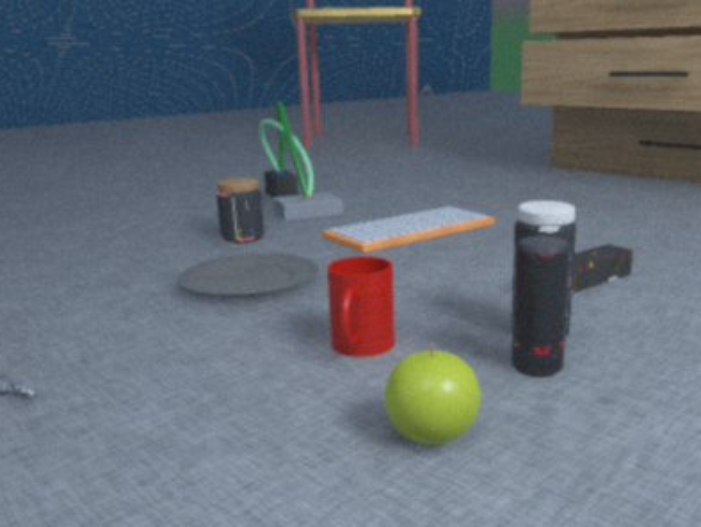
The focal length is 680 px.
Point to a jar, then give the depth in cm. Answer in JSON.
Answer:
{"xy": [239, 210], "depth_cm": 119.6}

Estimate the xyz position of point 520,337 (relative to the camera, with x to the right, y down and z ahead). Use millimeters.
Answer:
(168, 73, 665)

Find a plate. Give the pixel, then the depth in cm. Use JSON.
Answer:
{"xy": [248, 275], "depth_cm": 102.5}

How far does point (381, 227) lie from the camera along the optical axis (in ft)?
4.02

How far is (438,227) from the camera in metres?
1.22

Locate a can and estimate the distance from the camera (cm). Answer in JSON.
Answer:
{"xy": [539, 305], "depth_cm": 64.3}

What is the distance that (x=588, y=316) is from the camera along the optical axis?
0.82 metres

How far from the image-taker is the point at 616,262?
0.94 m

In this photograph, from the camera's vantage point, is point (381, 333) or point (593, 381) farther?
point (381, 333)

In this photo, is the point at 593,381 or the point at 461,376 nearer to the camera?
the point at 461,376

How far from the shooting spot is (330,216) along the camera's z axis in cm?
139.7

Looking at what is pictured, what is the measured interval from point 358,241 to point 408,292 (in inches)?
9.47

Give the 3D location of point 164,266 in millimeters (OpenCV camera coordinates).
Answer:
(-291, 5, 1102)

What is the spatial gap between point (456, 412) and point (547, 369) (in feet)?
0.57

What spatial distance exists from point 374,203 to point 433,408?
100.8cm

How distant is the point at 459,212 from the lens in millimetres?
1321

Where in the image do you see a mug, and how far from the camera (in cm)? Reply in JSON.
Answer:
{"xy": [362, 305], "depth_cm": 71.9}

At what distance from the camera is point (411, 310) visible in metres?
0.86

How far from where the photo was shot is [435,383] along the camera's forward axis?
53.0cm

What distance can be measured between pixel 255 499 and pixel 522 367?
0.987ft
